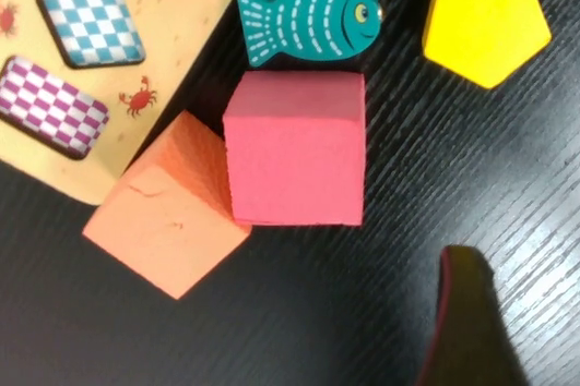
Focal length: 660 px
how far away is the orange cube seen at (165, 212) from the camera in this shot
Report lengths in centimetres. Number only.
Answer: 18.9
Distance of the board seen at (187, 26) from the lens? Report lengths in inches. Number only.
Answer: 7.7
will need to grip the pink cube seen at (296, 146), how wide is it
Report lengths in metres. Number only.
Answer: 0.037
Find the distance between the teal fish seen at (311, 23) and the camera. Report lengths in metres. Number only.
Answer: 0.187
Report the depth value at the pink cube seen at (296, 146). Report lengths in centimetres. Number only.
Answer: 17.8
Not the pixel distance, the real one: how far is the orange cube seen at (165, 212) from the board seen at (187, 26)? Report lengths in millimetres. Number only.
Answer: 54
